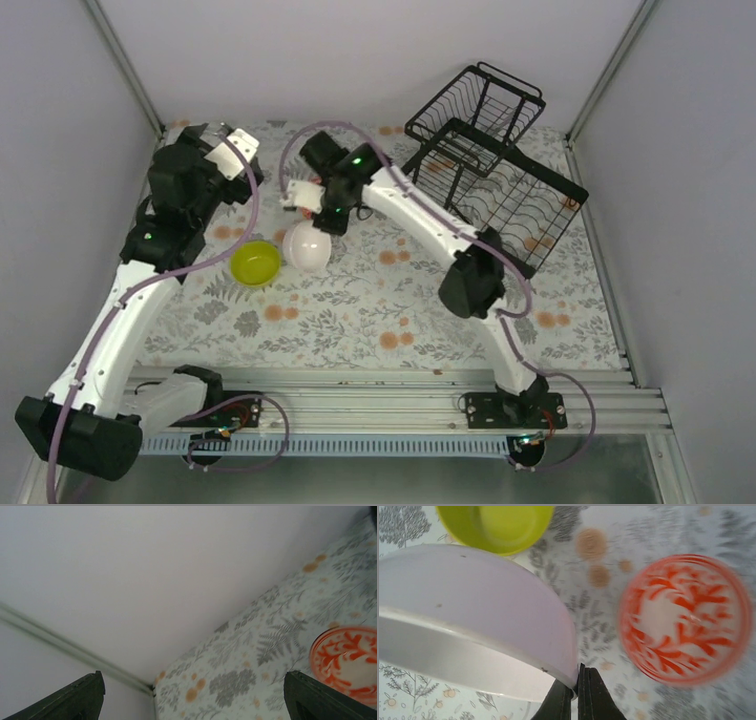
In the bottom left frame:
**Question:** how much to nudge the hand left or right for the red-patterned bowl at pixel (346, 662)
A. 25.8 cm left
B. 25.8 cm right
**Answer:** B

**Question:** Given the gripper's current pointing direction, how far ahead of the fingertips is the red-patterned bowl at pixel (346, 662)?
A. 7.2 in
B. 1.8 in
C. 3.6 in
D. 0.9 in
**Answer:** A

